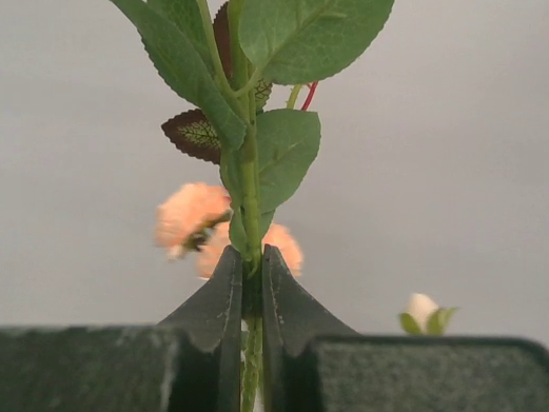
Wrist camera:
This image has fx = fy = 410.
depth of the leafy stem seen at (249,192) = 119 millimetres
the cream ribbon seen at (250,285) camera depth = no cream ribbon in this image
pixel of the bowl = bowl not visible
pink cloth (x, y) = not in frame
